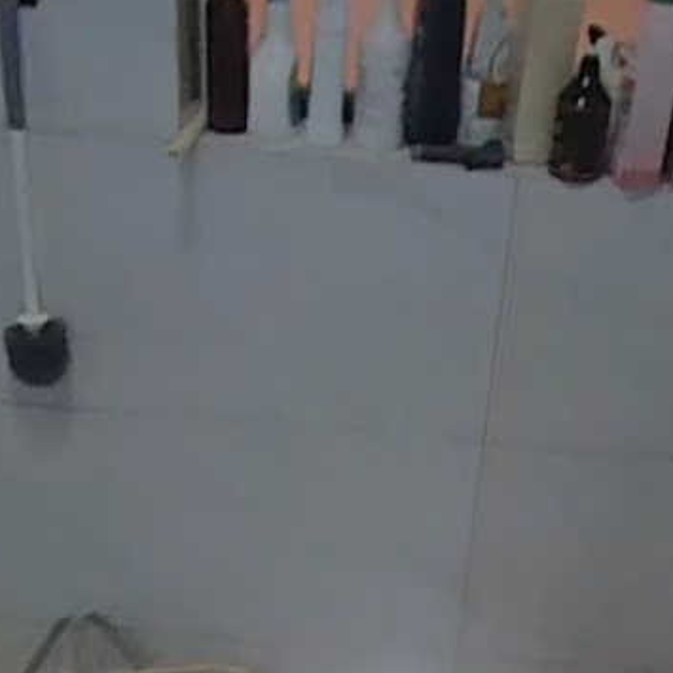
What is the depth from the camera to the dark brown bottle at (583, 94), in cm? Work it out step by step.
Edges: (599, 25), (576, 184)
Actual span across the view ≈ 19.4 cm
Span in pixels = √((599 − 576)² + (184 − 25)²) = 161 px
Focal length ≈ 1110 px
Depth = focal length × actual span ÷ span in pixels = 1110 × 19.4 ÷ 161 = 133.8 cm
